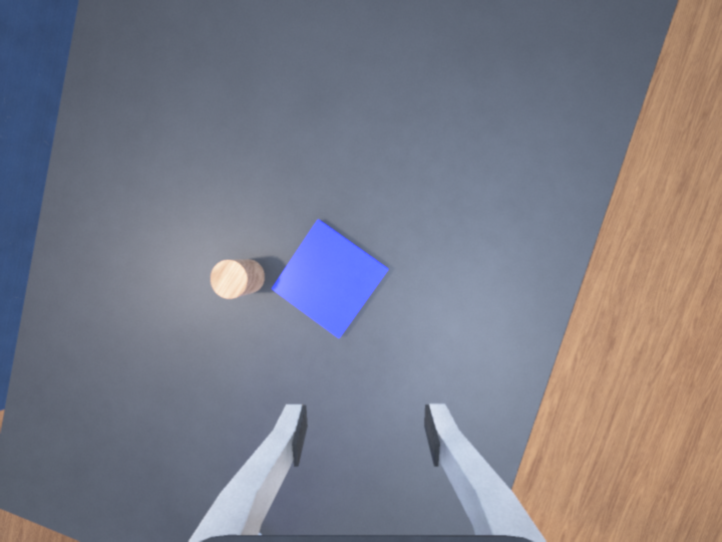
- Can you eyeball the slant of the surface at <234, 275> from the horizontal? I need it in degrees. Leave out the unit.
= 0
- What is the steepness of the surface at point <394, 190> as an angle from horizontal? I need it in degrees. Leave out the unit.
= 0
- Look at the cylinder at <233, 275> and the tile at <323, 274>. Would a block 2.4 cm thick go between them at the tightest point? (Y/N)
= N
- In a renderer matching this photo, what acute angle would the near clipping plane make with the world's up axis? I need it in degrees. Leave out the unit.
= 82
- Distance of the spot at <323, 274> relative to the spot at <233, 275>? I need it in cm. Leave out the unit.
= 9.9
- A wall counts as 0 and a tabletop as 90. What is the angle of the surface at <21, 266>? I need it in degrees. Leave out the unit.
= 0
